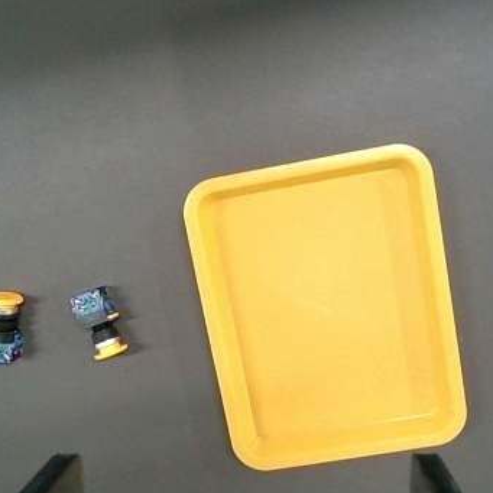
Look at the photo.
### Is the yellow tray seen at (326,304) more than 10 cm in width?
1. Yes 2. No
1

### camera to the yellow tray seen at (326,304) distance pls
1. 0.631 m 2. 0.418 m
1

